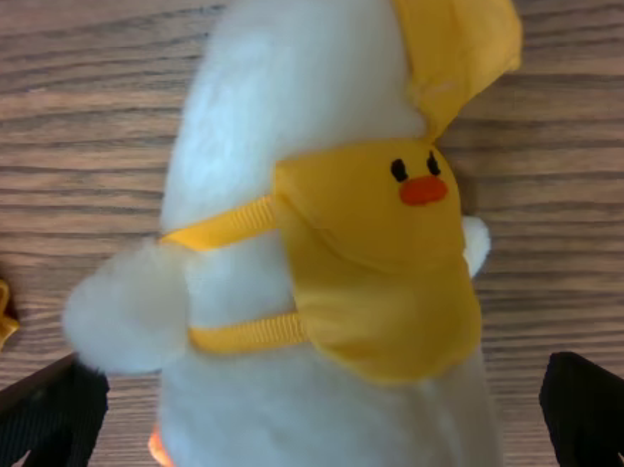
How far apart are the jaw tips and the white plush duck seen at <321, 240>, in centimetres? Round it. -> roughly 4cm
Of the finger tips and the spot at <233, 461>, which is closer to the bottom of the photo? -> the spot at <233, 461>
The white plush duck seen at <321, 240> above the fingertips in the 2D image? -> yes
